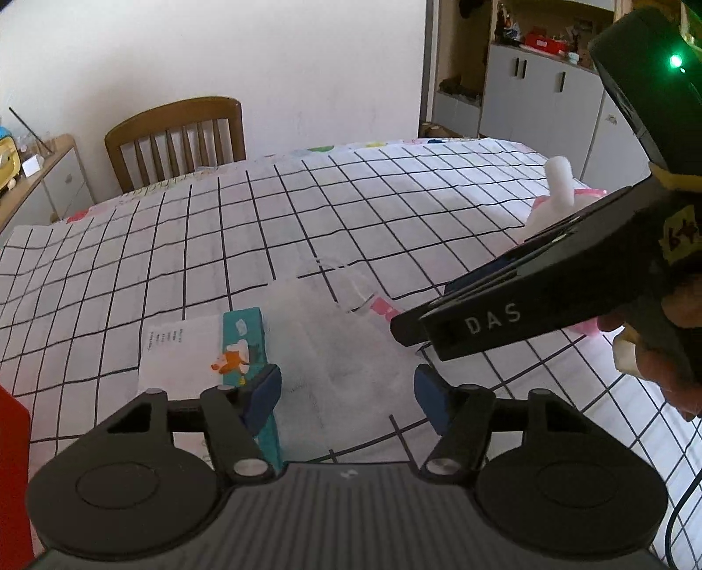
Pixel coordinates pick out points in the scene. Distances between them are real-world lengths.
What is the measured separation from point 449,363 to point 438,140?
42.9 cm

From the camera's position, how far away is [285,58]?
34.25 inches

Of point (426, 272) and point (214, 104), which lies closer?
point (426, 272)

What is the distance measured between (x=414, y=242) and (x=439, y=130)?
2776 mm

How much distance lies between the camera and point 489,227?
31.8 cm

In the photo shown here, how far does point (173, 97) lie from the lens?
803mm

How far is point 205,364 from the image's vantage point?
0.582ft

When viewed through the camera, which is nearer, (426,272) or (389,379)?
(389,379)

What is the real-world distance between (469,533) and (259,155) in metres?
1.208

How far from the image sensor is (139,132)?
75.9 centimetres

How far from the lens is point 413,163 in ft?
1.394

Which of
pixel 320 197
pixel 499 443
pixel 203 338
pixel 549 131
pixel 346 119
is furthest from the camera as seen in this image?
pixel 549 131

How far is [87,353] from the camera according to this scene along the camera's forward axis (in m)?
0.202

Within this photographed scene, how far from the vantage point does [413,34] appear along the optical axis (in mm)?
943

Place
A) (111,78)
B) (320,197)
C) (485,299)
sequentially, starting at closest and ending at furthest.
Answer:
1. (485,299)
2. (320,197)
3. (111,78)

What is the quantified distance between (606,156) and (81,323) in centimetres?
228.9

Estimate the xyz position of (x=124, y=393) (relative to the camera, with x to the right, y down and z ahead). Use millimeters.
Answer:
(-155, 70, 182)

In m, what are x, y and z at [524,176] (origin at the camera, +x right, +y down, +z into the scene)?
(0.266, -0.175, 0.424)

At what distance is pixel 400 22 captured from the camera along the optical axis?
893 mm

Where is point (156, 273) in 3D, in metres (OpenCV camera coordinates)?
(-0.177, -0.017, 0.267)

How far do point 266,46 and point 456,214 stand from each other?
3.064 ft

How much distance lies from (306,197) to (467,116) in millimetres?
2649

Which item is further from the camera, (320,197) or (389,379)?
(320,197)
